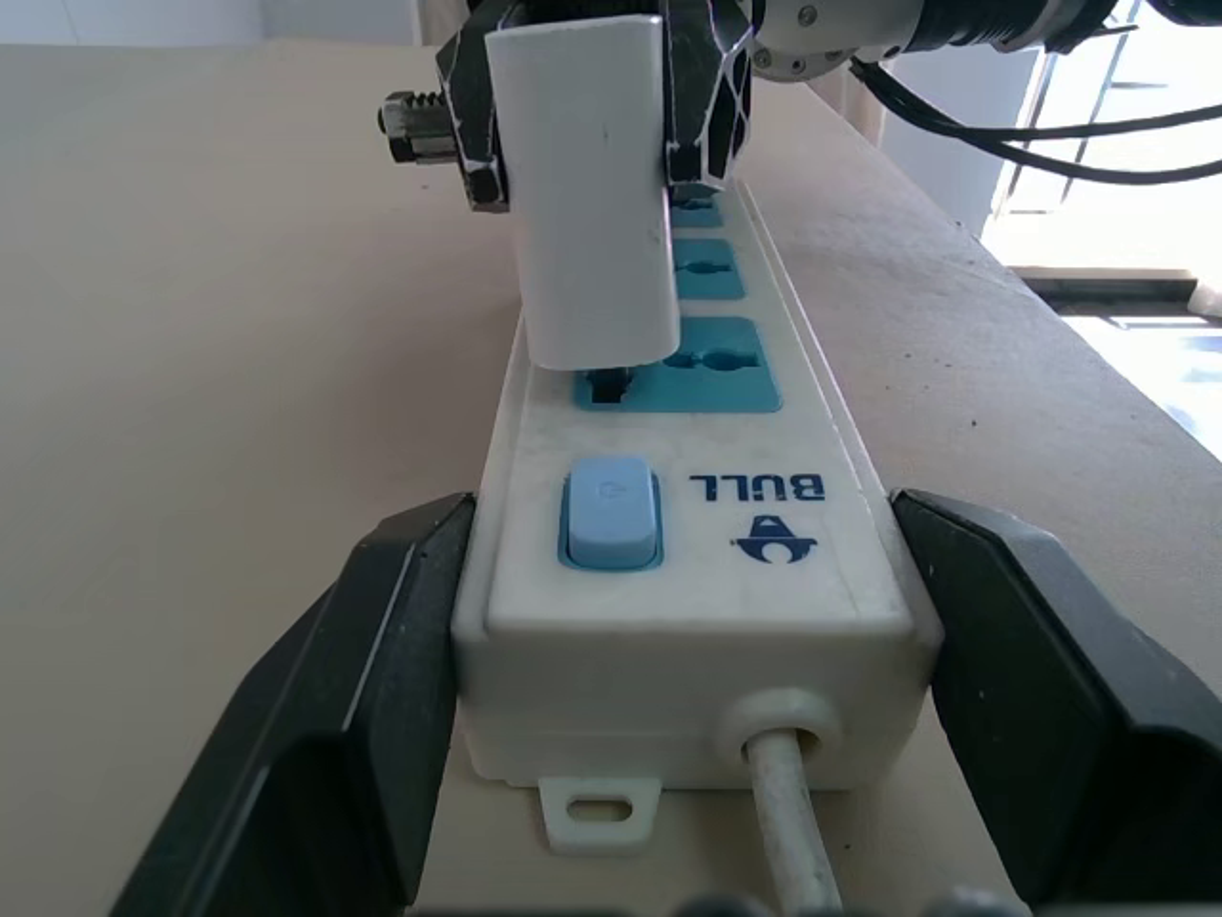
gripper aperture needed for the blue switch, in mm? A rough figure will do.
12 mm wide.
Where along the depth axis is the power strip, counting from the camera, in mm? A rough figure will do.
Somewhere near 92 mm.
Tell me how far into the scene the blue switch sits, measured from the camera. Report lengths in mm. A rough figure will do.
93 mm from the camera.
